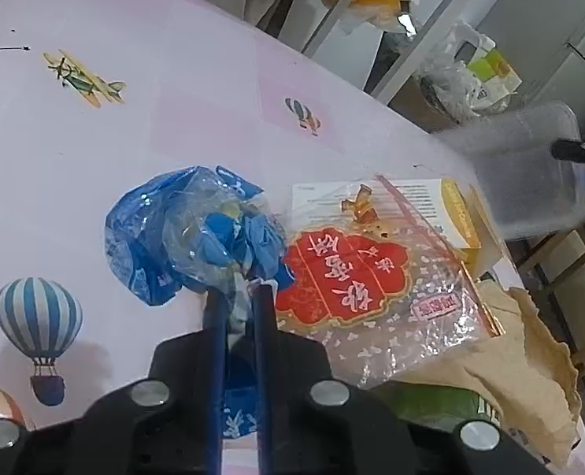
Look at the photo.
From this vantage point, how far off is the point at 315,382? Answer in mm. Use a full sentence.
The distance from the camera to the point at 315,382 is 90 millimetres.
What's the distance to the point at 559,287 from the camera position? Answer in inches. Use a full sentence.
The point at 559,287 is at a depth of 68.0 inches.
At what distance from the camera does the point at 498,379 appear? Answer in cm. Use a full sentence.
Relative to the camera, the point at 498,379 sits at a depth of 23.2 centimetres.
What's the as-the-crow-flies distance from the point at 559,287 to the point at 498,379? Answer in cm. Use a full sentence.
The point at 559,287 and the point at 498,379 sit about 178.4 centimetres from each other.
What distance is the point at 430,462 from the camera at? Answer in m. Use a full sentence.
Relative to the camera, the point at 430,462 sits at a depth of 0.073 metres.
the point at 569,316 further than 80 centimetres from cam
Yes
